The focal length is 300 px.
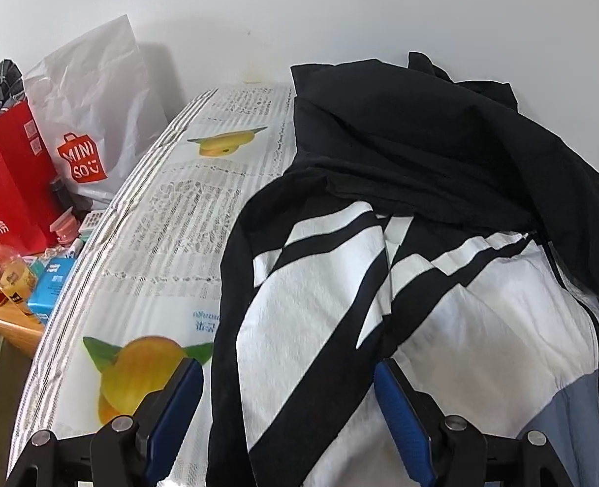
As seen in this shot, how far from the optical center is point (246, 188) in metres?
0.239

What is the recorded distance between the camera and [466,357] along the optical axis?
0.125 meters

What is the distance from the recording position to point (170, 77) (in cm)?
42.4

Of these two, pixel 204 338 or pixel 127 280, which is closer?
pixel 204 338

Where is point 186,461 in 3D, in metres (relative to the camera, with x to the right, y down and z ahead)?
(-0.052, 0.097, 0.104)

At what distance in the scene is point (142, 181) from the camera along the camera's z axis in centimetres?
24.9

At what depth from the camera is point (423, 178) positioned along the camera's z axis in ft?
0.795

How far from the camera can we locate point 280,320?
0.417 ft

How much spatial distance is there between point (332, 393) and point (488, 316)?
10.3cm

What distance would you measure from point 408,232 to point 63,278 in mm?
392

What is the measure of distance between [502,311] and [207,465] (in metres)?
0.177

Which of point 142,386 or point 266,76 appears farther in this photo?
point 266,76

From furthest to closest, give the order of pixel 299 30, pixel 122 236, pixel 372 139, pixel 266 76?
pixel 266 76 > pixel 299 30 > pixel 372 139 > pixel 122 236

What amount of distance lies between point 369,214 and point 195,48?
0.414m

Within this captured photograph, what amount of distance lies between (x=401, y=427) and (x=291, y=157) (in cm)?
24.3

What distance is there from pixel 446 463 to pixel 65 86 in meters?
0.518

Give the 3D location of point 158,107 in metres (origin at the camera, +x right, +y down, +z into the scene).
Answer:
(-0.228, -0.233, 0.427)

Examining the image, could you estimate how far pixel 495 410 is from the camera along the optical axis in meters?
0.104

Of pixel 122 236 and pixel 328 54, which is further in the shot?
pixel 328 54

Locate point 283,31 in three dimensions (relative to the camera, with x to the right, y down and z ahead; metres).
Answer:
(-0.020, -0.326, 0.377)

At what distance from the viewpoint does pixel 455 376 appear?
0.119 metres

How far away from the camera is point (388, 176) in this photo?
22.1cm

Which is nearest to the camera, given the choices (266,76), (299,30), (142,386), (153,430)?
(153,430)
